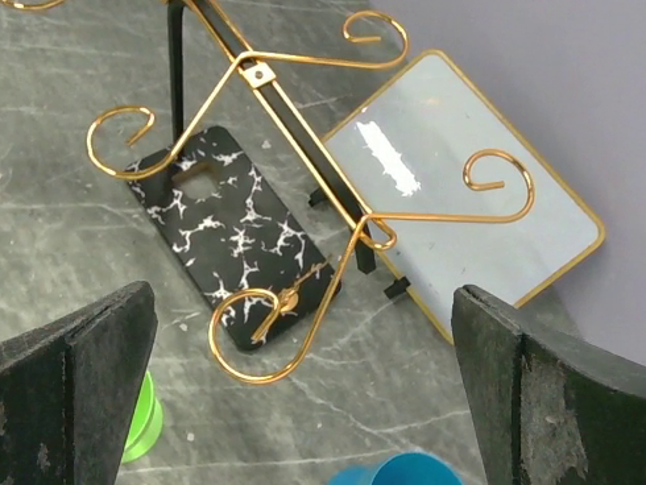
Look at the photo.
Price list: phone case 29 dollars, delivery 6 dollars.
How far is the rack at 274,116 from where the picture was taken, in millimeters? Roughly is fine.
About 355 mm.
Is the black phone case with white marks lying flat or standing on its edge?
It is lying flat.
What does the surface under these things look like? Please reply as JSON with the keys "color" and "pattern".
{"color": "grey", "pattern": "marble-like with pale veins"}
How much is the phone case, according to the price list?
29 dollars
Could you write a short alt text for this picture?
A curly gold wire rack stands above a black-and-white patterned phone case, near a pale board with a gold-coloured edge.
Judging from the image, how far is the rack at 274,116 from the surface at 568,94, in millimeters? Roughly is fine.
Somewhere around 374 mm.
